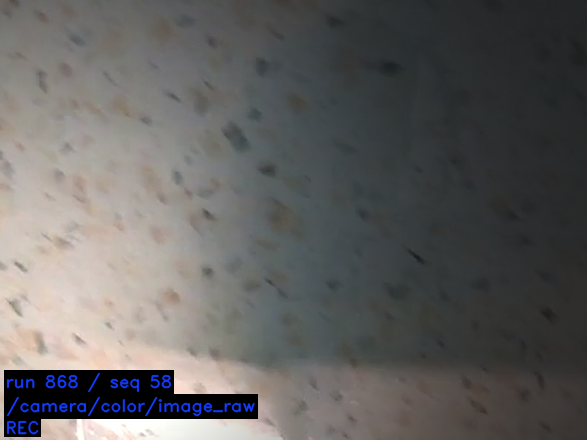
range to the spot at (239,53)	0.102 m.
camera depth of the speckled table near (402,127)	0.103 m.
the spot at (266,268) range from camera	0.109 m.
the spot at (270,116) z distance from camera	0.104 m.
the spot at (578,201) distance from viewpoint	0.104 m.
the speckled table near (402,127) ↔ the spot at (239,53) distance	0.030 m.
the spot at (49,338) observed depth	0.114 m.
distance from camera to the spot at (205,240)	0.108 m.
